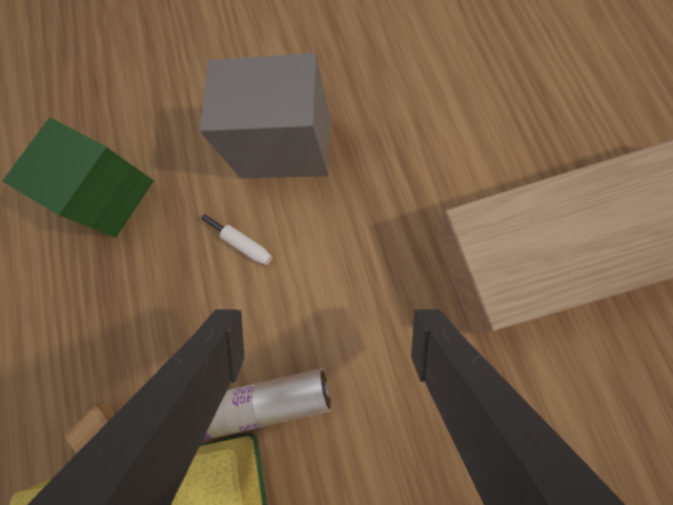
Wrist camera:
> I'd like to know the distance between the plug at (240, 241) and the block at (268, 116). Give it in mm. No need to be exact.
72
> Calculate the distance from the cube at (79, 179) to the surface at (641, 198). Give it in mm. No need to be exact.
273
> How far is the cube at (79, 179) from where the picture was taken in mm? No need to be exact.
195
